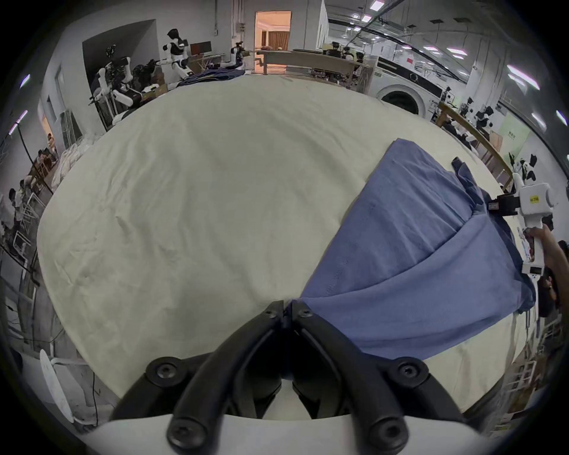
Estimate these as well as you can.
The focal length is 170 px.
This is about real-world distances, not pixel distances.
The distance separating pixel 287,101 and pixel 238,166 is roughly 29.3 centimetres.
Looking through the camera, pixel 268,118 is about 26.9 centimetres away.
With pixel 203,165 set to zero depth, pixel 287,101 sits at 15.4 centimetres.
